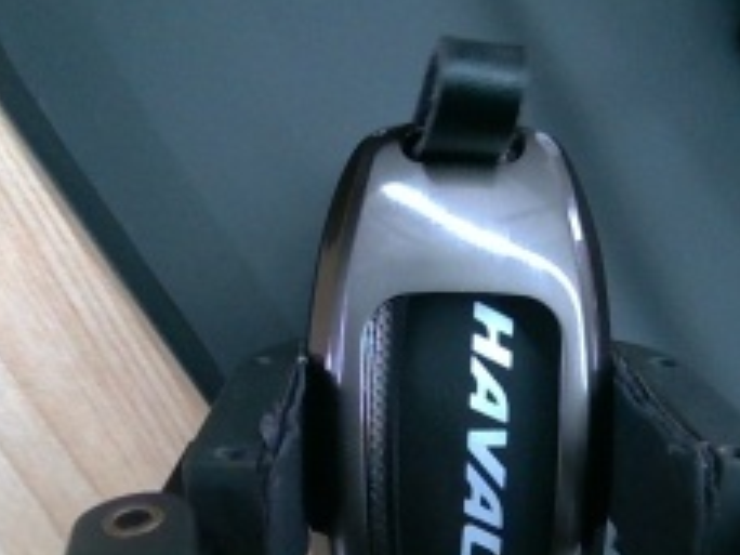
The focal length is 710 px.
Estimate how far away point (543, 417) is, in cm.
8.8
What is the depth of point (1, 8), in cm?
14.1
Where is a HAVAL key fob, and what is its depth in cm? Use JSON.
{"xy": [456, 452], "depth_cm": 8.8}
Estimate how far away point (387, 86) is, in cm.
14.9
